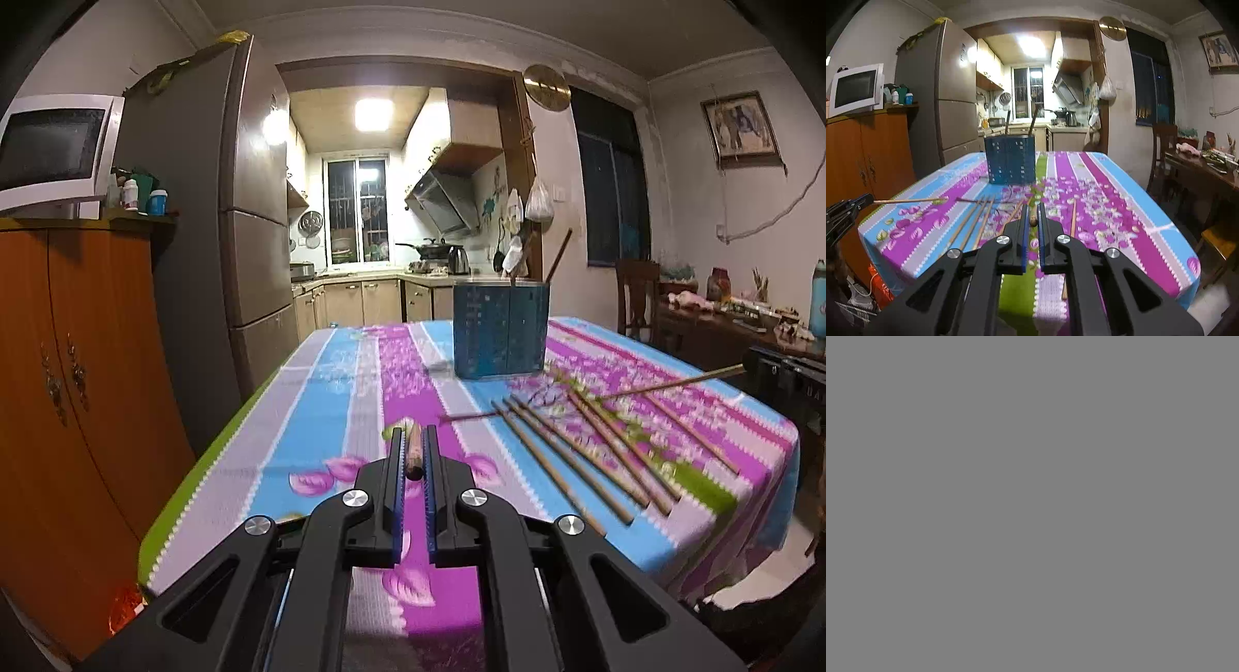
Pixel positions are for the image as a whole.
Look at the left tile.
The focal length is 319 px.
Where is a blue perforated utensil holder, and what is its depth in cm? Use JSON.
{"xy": [499, 330], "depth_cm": 44.9}
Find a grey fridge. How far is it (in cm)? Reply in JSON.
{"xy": [225, 232], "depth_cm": 76.6}
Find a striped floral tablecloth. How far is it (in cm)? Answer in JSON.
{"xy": [331, 412], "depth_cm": 38.4}
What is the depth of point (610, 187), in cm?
169.9
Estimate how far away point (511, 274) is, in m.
1.730
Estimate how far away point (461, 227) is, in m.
2.587
